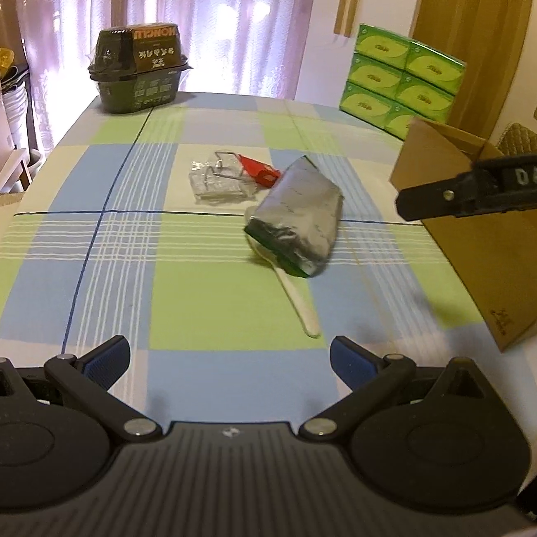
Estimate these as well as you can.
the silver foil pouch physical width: 8.1 cm
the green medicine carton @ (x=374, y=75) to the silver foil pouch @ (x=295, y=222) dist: 56.2 cm
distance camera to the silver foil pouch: 28.3 cm
